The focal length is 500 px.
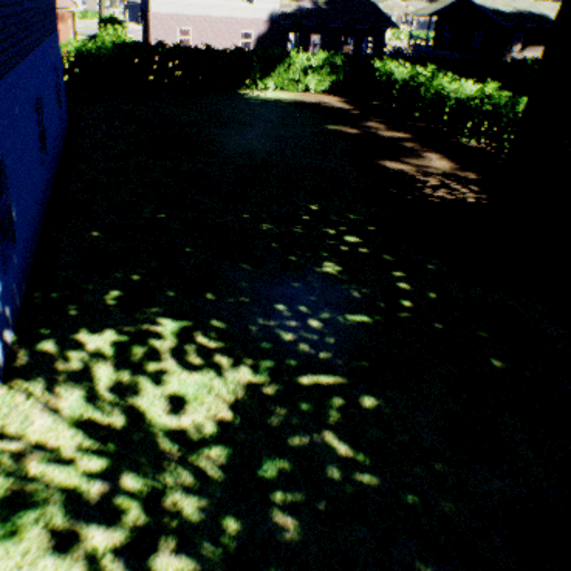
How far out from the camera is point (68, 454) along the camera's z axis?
595 cm

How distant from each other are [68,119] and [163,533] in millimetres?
17733

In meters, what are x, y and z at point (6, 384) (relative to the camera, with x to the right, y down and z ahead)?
(-3.69, 1.25, 6.74)

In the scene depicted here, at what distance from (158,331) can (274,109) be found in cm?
1807

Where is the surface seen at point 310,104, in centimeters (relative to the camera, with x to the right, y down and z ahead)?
(127, -963, 2496)

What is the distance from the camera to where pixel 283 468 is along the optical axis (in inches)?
239

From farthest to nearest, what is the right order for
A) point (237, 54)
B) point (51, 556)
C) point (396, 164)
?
point (237, 54) → point (396, 164) → point (51, 556)

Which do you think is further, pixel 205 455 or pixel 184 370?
pixel 184 370

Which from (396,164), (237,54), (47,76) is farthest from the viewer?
(237,54)

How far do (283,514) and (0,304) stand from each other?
4580mm

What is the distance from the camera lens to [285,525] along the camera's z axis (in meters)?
5.50

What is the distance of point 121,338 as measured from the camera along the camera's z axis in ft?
25.4

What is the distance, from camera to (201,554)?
17.0 feet

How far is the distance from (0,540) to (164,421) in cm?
197

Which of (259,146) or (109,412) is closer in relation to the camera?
(109,412)

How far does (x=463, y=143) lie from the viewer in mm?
20016

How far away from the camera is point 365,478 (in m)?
6.05

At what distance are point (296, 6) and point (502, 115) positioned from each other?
28.5m

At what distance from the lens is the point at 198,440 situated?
6.28 meters

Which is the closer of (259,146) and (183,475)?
(183,475)

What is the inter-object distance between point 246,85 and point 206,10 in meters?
13.3

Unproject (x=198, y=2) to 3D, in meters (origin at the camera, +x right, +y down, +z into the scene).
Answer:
(-6.69, -21.73, 34.76)

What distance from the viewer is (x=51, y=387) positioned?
266 inches
